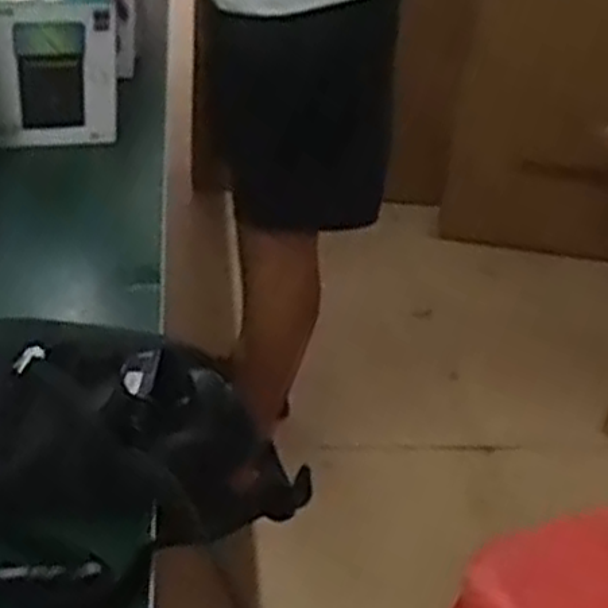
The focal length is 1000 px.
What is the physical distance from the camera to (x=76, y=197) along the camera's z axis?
1.05 meters

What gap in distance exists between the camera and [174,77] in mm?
2648

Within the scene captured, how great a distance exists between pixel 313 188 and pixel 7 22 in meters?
0.84

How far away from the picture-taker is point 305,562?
1494 mm

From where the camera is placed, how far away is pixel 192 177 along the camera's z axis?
264.4 centimetres

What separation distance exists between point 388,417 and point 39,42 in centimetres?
128.3

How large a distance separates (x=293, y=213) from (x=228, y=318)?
485mm

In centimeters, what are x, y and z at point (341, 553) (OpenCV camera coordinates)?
(5.9, 38.3, 152.0)

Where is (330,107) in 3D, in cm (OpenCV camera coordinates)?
(4.0, -30.1, 159.8)

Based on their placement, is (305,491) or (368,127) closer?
(305,491)

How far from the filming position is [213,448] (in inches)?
23.57

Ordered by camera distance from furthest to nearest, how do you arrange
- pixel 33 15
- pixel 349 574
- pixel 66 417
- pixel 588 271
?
pixel 588 271 → pixel 349 574 → pixel 33 15 → pixel 66 417

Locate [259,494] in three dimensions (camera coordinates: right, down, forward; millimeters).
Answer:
(-27, 117, 609)

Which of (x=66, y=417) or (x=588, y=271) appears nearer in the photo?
(x=66, y=417)

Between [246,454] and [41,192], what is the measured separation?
534mm

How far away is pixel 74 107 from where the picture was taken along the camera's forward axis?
1050mm

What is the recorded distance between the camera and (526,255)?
2461mm

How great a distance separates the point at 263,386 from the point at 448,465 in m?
0.36

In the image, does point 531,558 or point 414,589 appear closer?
point 531,558

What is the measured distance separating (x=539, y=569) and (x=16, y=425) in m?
0.62

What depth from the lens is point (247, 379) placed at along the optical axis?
1.60 meters

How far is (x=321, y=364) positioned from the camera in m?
2.06

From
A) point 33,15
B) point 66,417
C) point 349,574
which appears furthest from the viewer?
point 349,574
